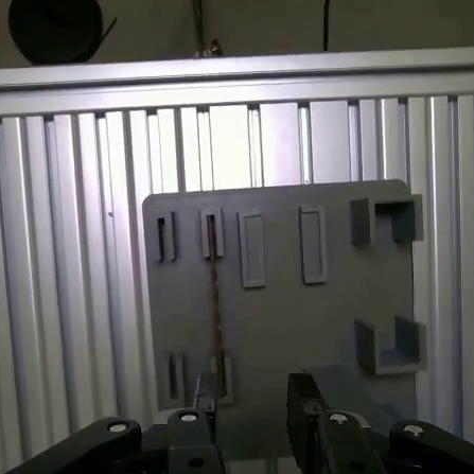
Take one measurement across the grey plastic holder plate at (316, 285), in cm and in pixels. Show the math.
Real span ≈ 20.4 cm
Edge pixels: (153, 330), (411, 313)
Span in pixels = √((411 - 153)² + (330 - 313)²) = 259 px
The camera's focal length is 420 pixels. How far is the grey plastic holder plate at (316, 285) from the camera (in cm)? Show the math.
Distance from the camera = focal length · real span / span in pixels = 420 · 20.4 / 259 = 33.1 cm
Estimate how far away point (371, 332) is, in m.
0.301
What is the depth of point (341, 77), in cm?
32.5
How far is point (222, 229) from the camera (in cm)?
30.7
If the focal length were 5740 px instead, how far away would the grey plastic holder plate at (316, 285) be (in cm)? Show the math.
Distance from the camera = focal length · real span / span in pixels = 5740 · 20.4 / 259 = 452.1 cm
